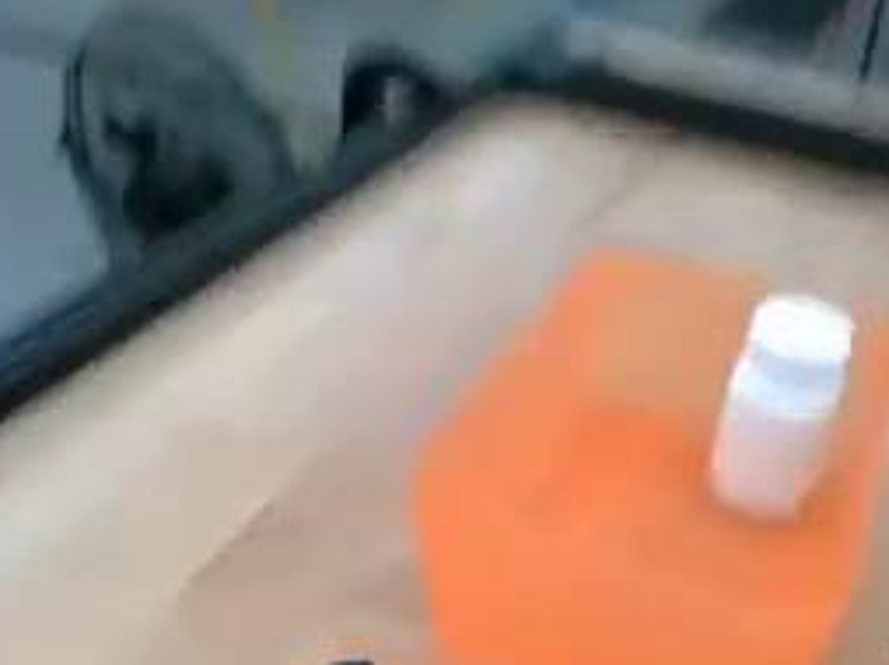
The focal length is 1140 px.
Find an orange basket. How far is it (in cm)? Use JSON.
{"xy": [635, 607], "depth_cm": 30.7}
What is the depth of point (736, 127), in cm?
72.2
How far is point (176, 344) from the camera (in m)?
0.49
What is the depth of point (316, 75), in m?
3.15
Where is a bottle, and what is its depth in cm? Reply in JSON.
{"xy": [782, 393], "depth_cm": 38.0}
